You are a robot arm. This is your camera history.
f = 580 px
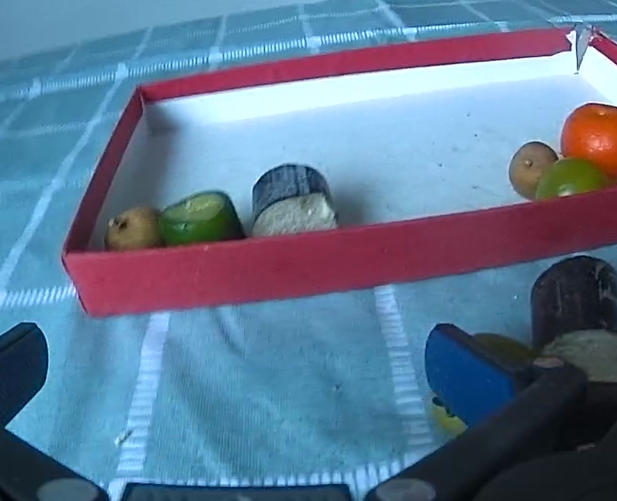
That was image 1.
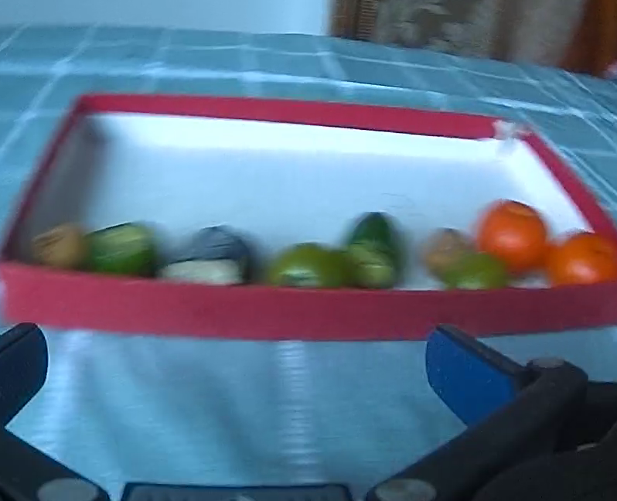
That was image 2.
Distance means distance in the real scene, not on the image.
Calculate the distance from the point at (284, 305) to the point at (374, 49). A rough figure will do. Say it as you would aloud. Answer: fifty-one centimetres
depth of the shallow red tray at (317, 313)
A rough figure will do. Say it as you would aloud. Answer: twenty-three centimetres
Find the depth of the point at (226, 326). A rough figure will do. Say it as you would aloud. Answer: twenty-three centimetres
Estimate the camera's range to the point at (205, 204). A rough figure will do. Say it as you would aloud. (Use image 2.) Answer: thirty-two centimetres
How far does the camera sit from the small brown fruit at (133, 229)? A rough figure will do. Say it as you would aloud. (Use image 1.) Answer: twenty-three centimetres
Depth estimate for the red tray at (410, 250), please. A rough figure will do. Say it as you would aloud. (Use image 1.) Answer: twenty-one centimetres
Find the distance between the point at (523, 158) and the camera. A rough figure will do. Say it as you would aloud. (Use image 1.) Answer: twenty-five centimetres
